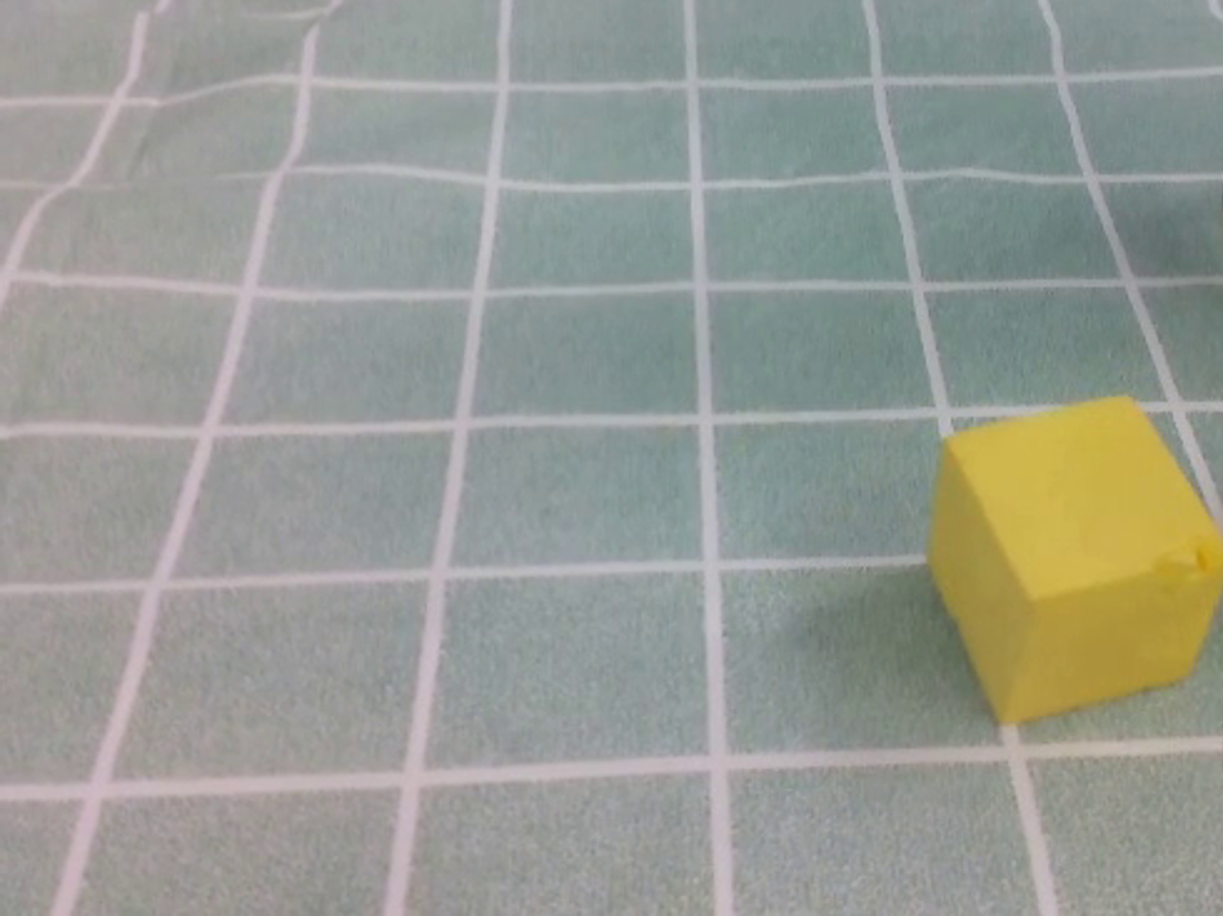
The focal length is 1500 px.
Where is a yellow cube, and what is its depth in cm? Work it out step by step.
Location: (1079, 555)
Edge pixels: (1041, 416), (1115, 696)
Size in the image = √((1115 - 1041)² + (696 - 416)²) = 290 px
Real size ≈ 4.7 cm
Distance from the camera = focal length · real size / size in the image = 1500 · 4.7 / 290 = 24.3 cm
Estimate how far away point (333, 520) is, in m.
0.276
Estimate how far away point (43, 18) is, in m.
0.402
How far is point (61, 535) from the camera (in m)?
0.271
